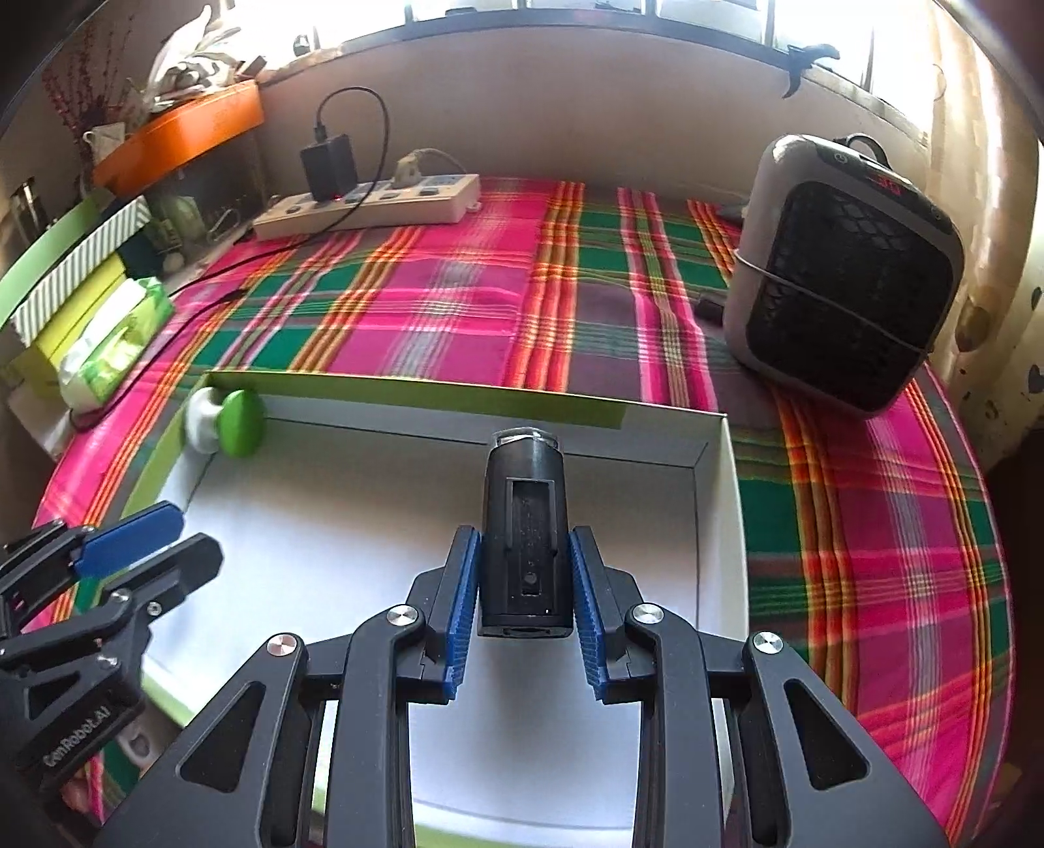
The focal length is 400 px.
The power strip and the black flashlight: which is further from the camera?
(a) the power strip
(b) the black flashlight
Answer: a
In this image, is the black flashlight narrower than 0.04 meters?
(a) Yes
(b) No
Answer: a
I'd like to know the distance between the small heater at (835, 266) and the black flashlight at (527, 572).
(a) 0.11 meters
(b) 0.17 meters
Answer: b
